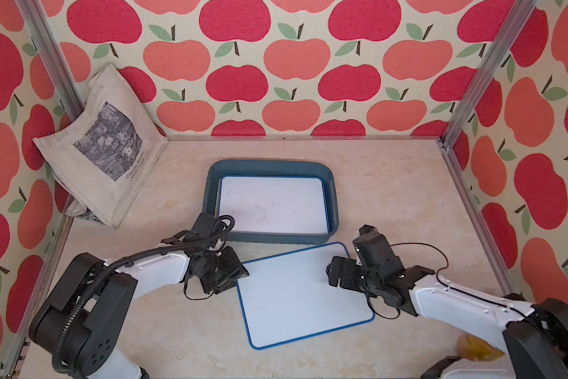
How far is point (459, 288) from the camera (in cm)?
57.5
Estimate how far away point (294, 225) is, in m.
1.016
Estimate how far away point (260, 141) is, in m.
1.252
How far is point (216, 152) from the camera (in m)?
1.211
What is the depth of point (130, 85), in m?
1.089
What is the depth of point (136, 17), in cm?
96.6
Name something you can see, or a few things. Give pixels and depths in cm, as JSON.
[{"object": "beige printed canvas bag", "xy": [100, 162], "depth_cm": 104.1}]
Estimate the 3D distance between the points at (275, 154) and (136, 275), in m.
0.744
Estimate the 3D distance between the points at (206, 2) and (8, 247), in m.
0.752
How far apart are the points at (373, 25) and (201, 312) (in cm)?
85.3
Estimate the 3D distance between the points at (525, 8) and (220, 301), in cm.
101.5
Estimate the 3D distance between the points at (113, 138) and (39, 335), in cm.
66.2
